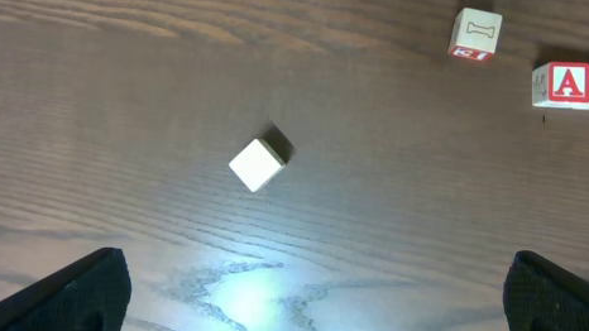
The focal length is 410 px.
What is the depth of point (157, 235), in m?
0.355
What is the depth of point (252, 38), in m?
0.357
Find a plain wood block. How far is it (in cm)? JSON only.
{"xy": [257, 163], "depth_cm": 31.9}
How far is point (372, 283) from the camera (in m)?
0.334
